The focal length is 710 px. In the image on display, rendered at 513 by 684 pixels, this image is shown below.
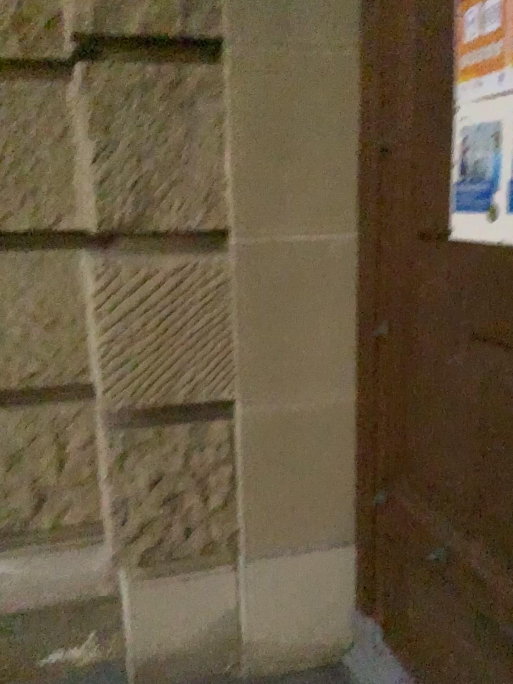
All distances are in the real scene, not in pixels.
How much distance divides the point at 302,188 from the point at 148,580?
131 cm

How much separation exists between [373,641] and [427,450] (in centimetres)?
83

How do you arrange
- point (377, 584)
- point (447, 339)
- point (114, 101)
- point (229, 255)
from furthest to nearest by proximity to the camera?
point (377, 584) → point (229, 255) → point (114, 101) → point (447, 339)

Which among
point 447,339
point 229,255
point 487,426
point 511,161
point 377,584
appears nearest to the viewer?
point 511,161

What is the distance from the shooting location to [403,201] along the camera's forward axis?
1.94m

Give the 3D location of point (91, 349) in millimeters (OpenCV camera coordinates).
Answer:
(-468, 22, 2044)

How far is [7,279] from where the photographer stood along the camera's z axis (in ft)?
7.55

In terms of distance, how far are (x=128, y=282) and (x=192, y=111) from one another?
507mm

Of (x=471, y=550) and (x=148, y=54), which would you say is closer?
(x=471, y=550)

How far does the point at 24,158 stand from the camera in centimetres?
224

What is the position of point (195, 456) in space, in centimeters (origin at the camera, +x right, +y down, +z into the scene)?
(-19, 35, 219)

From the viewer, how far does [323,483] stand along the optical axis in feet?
7.47

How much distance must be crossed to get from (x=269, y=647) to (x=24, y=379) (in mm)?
1208

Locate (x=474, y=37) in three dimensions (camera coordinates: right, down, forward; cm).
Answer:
(47, -66, 155)

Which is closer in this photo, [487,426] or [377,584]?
[487,426]

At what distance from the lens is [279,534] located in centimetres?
228

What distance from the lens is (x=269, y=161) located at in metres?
2.03

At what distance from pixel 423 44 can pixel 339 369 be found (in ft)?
3.10

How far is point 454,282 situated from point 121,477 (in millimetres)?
1125

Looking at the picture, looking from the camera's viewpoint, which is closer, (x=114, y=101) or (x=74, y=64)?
(x=114, y=101)

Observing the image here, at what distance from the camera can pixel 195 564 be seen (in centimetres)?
230

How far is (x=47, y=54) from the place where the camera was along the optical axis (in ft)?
7.23

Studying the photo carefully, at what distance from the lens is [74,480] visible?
2.48 meters
